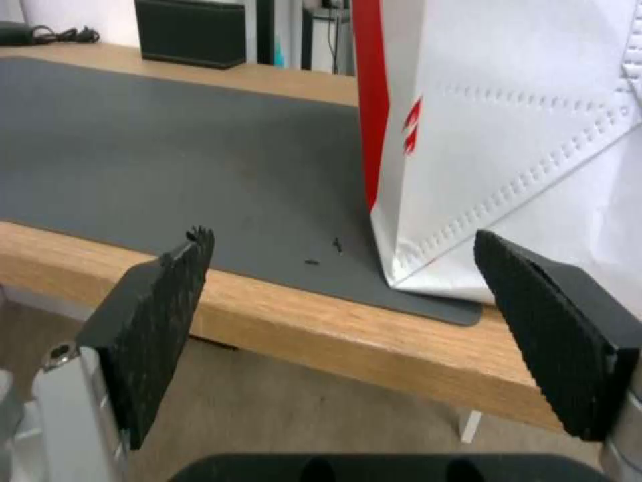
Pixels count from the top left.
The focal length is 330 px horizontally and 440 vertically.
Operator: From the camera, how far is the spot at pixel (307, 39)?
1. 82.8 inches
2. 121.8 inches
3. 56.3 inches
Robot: 3
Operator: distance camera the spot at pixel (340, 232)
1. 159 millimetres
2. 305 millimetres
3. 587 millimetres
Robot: 2
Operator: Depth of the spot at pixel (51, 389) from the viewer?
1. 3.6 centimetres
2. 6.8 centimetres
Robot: 2
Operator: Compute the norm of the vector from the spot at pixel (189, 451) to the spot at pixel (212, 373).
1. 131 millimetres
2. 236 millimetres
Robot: 2
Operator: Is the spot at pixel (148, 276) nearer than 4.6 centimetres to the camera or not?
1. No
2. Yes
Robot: 1
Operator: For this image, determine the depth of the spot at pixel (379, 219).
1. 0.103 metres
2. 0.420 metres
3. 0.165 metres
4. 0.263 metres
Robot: 4
